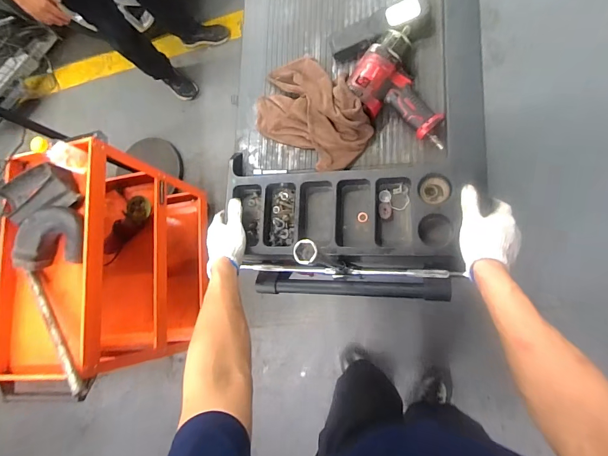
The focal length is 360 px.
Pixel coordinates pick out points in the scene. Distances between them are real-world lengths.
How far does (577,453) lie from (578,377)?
0.076 metres

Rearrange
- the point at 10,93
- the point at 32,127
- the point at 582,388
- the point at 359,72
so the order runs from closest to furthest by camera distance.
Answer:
the point at 582,388, the point at 359,72, the point at 32,127, the point at 10,93

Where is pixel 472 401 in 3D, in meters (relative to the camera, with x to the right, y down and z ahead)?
(0.615, 0.631, 1.321)

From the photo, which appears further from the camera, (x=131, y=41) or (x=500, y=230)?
(x=131, y=41)

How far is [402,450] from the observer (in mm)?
616

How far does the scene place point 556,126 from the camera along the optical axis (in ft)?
4.995

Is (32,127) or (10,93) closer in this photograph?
(32,127)

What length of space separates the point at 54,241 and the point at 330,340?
3.359 feet

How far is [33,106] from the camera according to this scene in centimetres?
200.6

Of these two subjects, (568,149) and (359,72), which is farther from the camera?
(568,149)

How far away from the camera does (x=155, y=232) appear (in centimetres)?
127.6

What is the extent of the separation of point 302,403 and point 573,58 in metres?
1.746

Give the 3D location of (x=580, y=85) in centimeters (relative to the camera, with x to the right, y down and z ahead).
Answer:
(110.4, -57.0, 144.7)

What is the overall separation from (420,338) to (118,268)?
1.170 meters

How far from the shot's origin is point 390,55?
2.051 feet

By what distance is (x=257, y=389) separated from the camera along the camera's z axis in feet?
4.816

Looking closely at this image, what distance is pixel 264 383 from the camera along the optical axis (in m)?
1.478

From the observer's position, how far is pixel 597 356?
1.489 meters

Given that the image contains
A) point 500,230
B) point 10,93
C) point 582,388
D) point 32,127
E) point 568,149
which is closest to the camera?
point 582,388

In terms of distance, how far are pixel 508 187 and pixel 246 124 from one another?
4.507 feet

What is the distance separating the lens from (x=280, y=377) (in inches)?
58.38

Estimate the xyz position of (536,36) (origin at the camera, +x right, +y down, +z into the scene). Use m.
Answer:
(0.945, -0.780, 1.472)

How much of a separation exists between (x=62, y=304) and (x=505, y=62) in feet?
6.168
